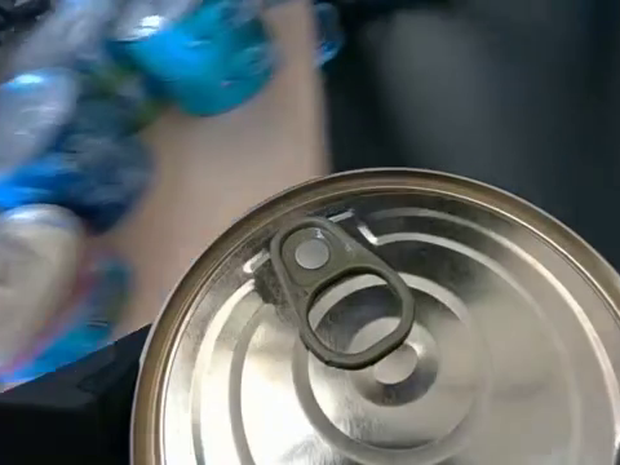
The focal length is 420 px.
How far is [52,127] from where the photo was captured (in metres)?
0.233

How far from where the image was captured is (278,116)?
10.00 inches

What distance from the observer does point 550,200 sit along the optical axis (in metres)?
0.308

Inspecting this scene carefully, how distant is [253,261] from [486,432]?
2.08 inches

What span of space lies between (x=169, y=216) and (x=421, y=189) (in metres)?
0.191

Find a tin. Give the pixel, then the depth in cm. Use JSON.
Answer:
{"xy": [410, 328], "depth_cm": 7.3}

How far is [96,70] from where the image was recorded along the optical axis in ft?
0.892

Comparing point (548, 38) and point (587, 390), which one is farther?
point (548, 38)

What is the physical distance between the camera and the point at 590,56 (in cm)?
36.0

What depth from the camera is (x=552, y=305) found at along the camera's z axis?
0.236 feet

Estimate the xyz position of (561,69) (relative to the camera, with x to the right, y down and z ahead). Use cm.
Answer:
(23.3, -15.2, 36.7)

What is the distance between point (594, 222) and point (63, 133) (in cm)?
34.6

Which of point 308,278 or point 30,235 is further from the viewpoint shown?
point 30,235

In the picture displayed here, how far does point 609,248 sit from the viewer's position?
27.3 centimetres

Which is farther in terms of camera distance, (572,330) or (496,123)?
(496,123)

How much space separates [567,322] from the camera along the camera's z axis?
70mm

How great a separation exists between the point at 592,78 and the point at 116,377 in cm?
42.8

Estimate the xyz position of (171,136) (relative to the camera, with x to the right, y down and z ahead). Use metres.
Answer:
(-0.092, -0.065, 0.290)
